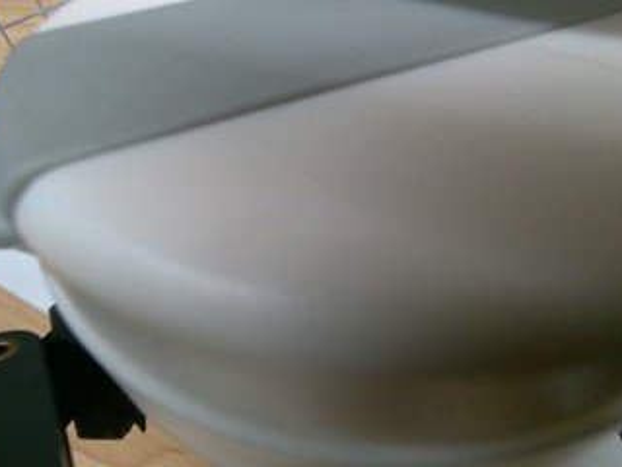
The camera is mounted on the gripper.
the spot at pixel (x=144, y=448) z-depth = 0.14 m.
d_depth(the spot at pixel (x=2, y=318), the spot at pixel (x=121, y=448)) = 0.05 m.
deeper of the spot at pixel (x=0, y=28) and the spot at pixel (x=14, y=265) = The spot at pixel (x=0, y=28).
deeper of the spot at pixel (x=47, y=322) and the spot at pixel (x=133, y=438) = The spot at pixel (x=47, y=322).
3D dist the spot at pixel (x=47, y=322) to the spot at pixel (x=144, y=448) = 0.08 m.
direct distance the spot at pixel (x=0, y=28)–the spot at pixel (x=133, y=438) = 0.22 m.
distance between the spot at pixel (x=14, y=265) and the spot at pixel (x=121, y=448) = 0.09 m.
